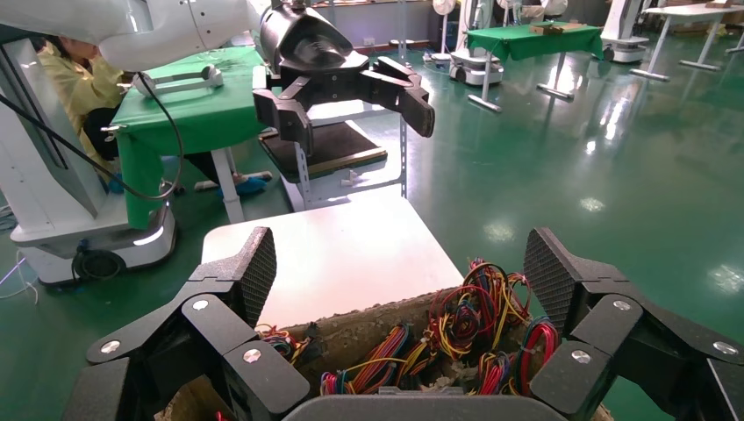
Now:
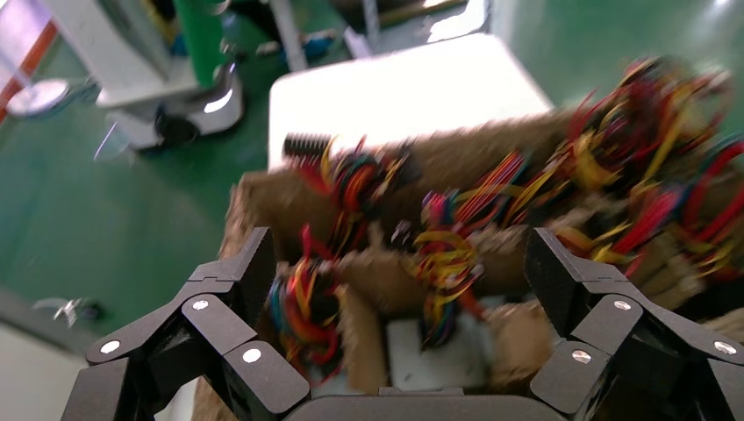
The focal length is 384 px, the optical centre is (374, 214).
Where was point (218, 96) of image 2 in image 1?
[149, 232]
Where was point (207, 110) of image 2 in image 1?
[136, 244]
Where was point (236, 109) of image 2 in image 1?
[167, 243]
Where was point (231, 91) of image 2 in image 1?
[163, 227]
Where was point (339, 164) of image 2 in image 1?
hidden
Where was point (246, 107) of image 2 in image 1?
[177, 240]
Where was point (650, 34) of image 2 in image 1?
[533, 186]
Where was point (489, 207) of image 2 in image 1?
[380, 373]
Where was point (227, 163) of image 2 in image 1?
[150, 299]
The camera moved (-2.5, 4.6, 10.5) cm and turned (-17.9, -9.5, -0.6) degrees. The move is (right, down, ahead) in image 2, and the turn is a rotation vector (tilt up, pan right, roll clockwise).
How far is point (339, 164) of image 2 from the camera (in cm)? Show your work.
In image 1: hidden, so can't triangulate
Estimated depth: about 29.9 cm
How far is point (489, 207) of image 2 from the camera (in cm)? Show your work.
In image 1: (380, 373)
Lens distortion: small
Without the rotation = (380, 373) rotated by (17.9, 9.5, 0.6) degrees = (441, 246)
Shift in x = 441 - 489 = -48 px
Pixels from centre = 441 - 374 = 67 px
Depth = (focal length * move right - pixels from centre * move ahead) / shift = (384 * (-2.5) - 67 * 10.5) / (-48) = (-960 - 703.5) / (-48) = -1663.5 / (-48) = 34.7 cm
